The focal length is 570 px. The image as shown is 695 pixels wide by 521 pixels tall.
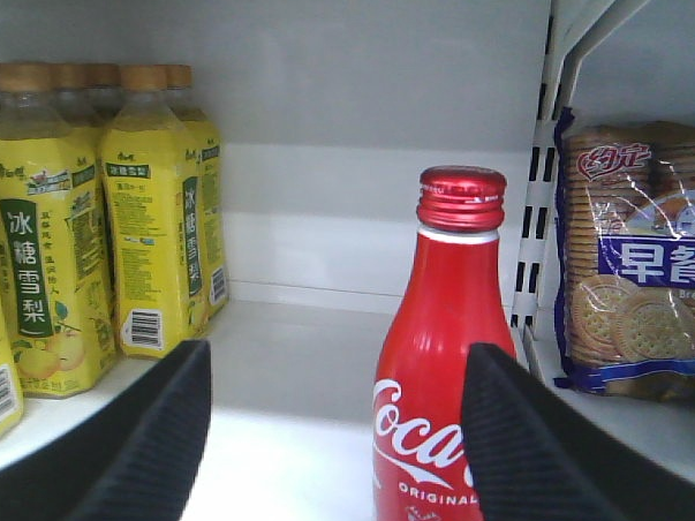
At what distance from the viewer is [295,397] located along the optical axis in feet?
1.288

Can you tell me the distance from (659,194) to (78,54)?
0.470 meters

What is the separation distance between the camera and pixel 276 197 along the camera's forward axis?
0.504 m

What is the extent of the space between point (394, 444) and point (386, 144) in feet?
1.043

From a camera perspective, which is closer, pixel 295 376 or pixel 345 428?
pixel 345 428

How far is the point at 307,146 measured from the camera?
48.3 cm

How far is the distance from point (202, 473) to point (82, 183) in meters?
0.194

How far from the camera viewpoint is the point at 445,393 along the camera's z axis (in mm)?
183

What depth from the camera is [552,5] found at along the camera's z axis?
16.31 inches

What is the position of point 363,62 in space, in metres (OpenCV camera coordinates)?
(0.013, -0.159, 0.451)

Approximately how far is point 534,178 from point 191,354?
0.409 m

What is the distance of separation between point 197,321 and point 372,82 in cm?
23.7

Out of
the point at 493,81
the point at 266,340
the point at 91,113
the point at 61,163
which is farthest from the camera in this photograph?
the point at 266,340

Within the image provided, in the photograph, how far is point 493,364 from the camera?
0.345ft

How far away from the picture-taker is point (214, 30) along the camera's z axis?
462 millimetres

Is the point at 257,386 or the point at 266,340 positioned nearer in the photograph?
the point at 257,386

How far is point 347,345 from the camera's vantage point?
0.468m

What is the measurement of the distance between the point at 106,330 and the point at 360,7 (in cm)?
30.8

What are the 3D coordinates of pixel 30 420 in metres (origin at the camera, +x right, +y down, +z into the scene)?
(-0.199, 0.100, 0.360)

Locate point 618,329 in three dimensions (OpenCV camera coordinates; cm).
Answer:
(17.9, 4.5, 37.9)

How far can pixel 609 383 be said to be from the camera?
1.265 ft

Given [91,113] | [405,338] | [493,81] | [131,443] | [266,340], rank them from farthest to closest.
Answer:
1. [266,340]
2. [493,81]
3. [91,113]
4. [405,338]
5. [131,443]

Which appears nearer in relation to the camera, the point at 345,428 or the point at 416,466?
the point at 416,466
